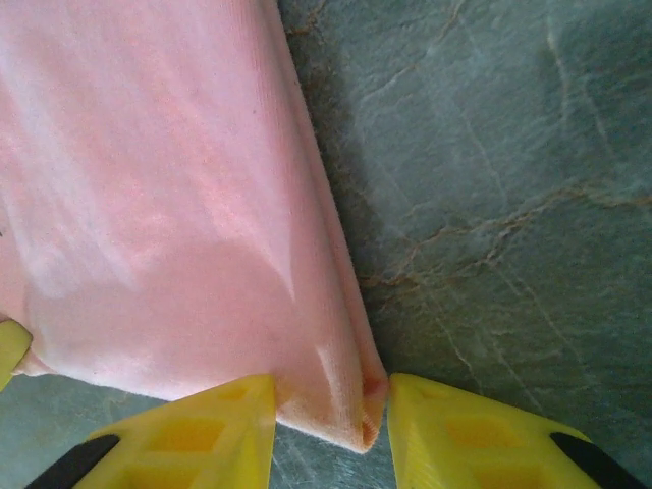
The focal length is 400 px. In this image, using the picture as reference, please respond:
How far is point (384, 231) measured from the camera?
81 mm

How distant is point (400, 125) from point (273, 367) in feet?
0.214

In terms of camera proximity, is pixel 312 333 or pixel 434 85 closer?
pixel 434 85

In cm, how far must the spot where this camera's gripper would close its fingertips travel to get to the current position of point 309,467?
4.2

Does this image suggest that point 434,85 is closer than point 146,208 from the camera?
Yes

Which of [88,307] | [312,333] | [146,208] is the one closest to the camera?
[312,333]

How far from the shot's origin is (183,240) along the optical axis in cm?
11.0

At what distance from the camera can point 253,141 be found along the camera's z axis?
8.4cm

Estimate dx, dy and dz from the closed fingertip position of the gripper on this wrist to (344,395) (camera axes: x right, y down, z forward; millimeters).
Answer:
(3, -2, -8)

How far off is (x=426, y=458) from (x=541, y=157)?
50 millimetres

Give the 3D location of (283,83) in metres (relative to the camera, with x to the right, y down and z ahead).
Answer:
(-0.009, -0.031, 0.078)

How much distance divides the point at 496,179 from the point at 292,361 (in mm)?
61

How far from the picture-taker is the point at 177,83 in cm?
9.2

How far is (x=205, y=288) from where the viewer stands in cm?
11.1

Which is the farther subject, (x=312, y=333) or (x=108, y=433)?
(x=312, y=333)

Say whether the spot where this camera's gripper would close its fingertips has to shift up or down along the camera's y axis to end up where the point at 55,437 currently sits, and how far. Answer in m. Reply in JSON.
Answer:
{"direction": "down", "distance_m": 0.099}

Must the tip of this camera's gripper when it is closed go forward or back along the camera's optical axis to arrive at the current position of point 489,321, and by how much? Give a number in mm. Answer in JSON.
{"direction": "back", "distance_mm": 19}

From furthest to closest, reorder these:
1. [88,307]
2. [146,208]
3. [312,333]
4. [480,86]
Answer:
[88,307], [146,208], [312,333], [480,86]

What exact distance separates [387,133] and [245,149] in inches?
1.24

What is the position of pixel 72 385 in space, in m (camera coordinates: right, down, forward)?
(-0.139, 0.078, 0.213)

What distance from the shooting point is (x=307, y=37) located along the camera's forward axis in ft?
0.255

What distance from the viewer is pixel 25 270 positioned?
6.76 inches

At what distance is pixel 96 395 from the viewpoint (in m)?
0.199

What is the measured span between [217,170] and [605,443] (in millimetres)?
95

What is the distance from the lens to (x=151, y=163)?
4.21 inches

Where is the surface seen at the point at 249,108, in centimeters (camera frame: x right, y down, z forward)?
(-1.7, -2.7, 8.2)

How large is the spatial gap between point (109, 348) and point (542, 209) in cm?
15.6
